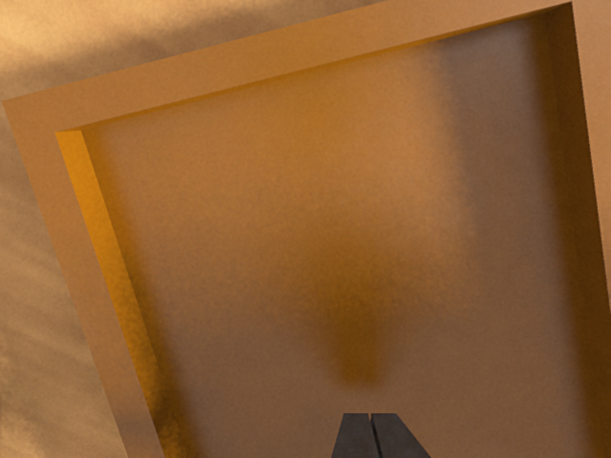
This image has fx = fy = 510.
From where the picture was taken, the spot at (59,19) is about 10.8 cm away.
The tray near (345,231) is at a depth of 11.4 cm.
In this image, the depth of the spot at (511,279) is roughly 11.6 cm.
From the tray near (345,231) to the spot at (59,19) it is 7.6 cm.
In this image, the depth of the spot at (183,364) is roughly 12.2 cm.
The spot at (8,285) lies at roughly 12.1 cm from the camera.
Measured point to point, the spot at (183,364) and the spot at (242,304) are 2.1 cm apart.
